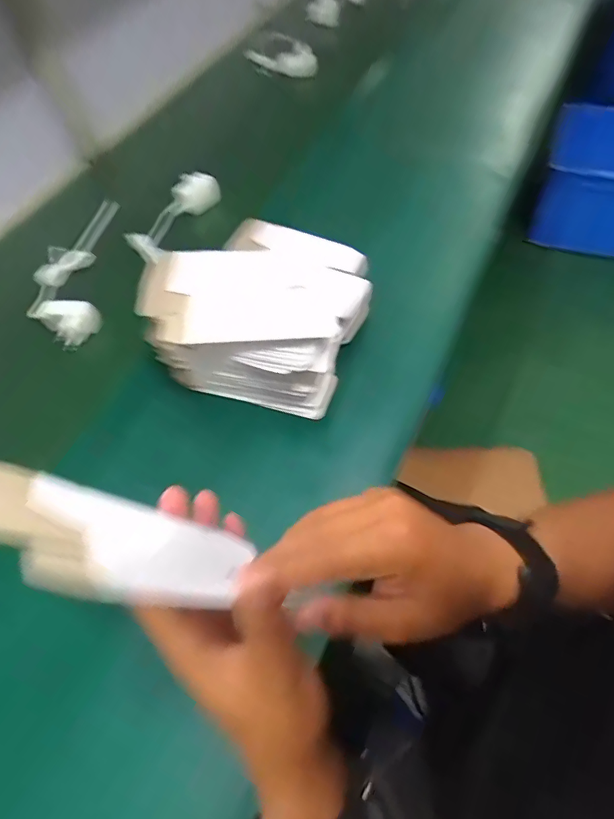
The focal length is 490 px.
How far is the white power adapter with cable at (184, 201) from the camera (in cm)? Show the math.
Opposite edges: (135, 251), (213, 176)
Real size: about 16.6 cm
Size in pixels = sqrt((213 - 135)^2 + (251 - 176)^2) = 108 px
Depth = focal length * real size / size in pixels = 490 * 16.6 / 108 = 75.3 cm
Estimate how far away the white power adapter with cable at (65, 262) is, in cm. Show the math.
Opposite edges: (104, 200), (82, 344)
Real size: about 21.4 cm
Size in pixels = sqrt((104 - 82)^2 + (344 - 200)^2) = 146 px
Depth = focal length * real size / size in pixels = 490 * 21.4 / 146 = 71.8 cm
